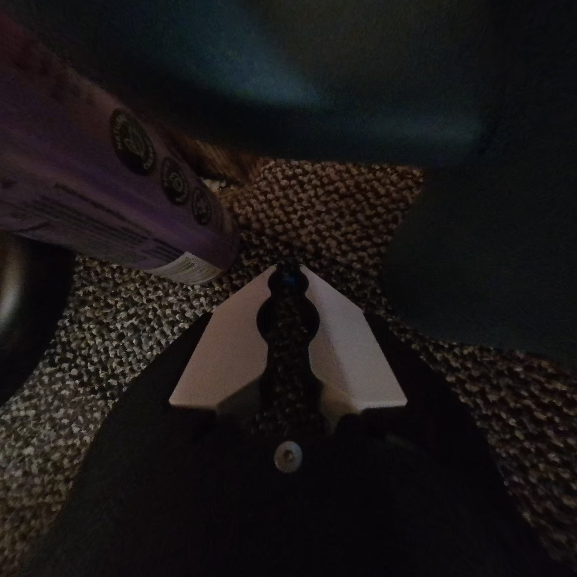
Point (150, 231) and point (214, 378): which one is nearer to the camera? Point (214, 378).
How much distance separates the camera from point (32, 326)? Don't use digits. Seventeen centimetres.
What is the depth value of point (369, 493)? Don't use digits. Four centimetres.
